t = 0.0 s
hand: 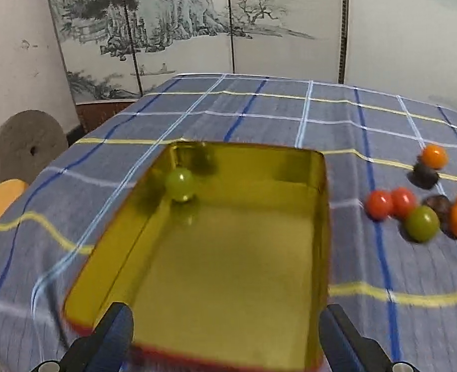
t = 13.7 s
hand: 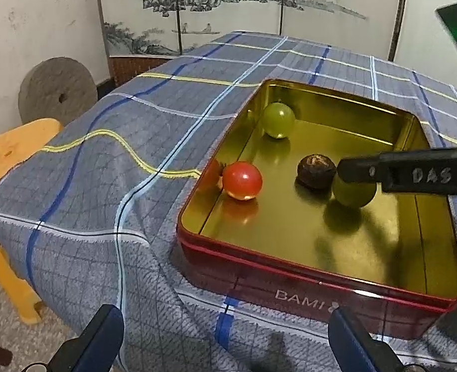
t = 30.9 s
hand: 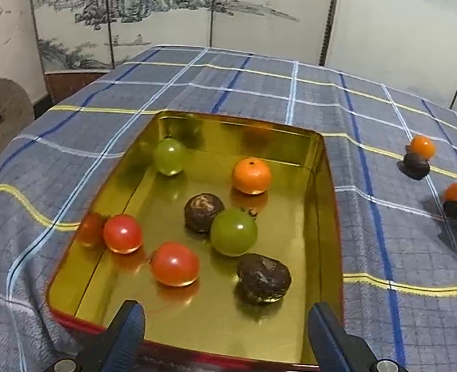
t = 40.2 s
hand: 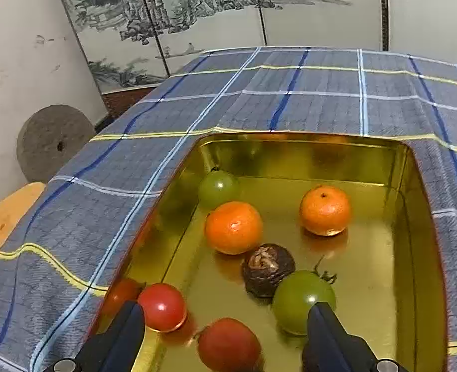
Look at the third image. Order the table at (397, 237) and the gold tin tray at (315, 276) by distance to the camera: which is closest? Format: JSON {"answer": "gold tin tray"}
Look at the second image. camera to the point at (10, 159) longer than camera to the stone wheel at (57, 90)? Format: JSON {"answer": false}
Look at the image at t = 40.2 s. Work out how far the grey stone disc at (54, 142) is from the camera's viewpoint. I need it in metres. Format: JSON {"answer_m": 1.370}
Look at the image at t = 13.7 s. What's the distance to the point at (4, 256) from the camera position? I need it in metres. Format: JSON {"answer_m": 0.598}
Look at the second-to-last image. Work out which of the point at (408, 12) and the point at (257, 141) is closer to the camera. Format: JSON {"answer": "point at (257, 141)"}
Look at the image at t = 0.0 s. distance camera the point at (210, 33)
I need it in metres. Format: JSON {"answer_m": 1.200}
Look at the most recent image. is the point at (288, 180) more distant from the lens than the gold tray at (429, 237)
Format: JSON {"answer": true}
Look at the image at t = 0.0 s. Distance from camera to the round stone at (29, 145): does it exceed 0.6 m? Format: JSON {"answer": true}
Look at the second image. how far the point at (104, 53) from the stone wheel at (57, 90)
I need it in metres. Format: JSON {"answer_m": 0.439}
